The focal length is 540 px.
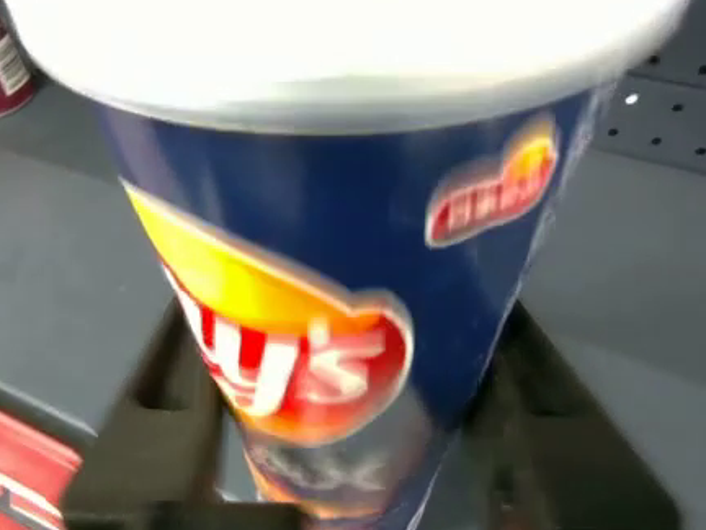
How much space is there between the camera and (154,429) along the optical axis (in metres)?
0.077

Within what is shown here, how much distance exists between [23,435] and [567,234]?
29.3 centimetres

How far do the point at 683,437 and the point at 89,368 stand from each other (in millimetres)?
261

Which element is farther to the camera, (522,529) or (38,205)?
(38,205)

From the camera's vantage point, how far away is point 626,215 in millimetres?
332

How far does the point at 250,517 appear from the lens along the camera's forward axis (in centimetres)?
6.7

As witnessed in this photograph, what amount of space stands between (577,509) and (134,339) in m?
0.224

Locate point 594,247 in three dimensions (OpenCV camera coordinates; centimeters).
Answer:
(13.2, -0.9, 31.3)

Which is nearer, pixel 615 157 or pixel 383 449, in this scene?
pixel 383 449

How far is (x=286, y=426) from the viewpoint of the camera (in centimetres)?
7.9

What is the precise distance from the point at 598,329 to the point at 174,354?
0.239 m

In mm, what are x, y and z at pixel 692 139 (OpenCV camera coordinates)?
(200, -74, 346)

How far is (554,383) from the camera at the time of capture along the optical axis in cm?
9.0

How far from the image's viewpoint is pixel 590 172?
0.353 metres

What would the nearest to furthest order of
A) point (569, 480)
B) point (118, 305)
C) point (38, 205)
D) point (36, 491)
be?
1. point (569, 480)
2. point (36, 491)
3. point (118, 305)
4. point (38, 205)

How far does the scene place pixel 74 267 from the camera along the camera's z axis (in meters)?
0.279

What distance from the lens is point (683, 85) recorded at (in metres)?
0.328

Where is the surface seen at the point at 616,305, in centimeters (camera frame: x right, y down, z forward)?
(13.2, 2.1, 28.8)

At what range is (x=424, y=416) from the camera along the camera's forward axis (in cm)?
8.4

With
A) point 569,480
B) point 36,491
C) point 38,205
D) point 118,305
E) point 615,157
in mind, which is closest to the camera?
point 569,480

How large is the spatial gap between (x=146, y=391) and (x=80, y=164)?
0.995 ft

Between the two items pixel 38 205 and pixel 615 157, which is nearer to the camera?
pixel 38 205
